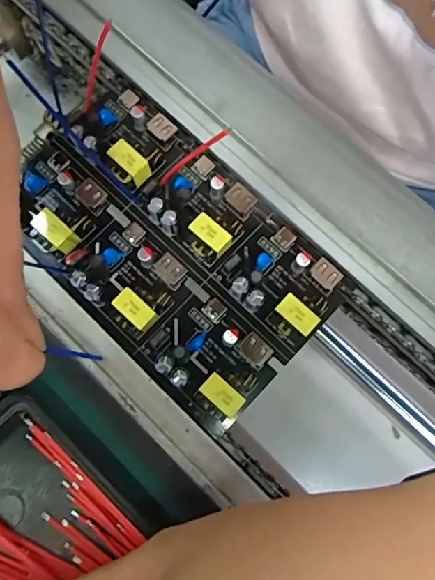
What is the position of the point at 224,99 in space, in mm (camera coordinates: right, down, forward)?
(3, -89, 209)

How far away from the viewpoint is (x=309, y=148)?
207 mm

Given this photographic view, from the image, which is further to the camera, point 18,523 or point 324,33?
point 324,33

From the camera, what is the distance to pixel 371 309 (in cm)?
20.5

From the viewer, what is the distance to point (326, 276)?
0.20 m

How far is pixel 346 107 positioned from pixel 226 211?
0.15 m

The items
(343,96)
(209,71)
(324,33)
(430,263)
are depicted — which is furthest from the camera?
(343,96)

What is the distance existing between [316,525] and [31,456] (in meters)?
0.12

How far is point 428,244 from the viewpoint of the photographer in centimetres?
19.2

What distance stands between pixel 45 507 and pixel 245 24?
388 mm

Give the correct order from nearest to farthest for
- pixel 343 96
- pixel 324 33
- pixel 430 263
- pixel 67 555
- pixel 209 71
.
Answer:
pixel 67 555, pixel 430 263, pixel 209 71, pixel 324 33, pixel 343 96

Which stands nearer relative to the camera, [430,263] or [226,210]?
[430,263]

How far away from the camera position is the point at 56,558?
160 mm

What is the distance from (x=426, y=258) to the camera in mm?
191

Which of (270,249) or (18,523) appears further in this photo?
(270,249)

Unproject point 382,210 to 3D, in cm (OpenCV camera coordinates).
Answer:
(7.3, -3.5, 19.8)

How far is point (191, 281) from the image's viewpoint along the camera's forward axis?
0.20m

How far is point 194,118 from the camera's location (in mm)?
214

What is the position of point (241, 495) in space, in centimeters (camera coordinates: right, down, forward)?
(1.0, 8.3, 17.9)

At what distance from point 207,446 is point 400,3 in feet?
0.76

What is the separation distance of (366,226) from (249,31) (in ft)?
0.89

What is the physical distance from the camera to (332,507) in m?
0.11

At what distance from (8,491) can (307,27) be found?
28.3 cm
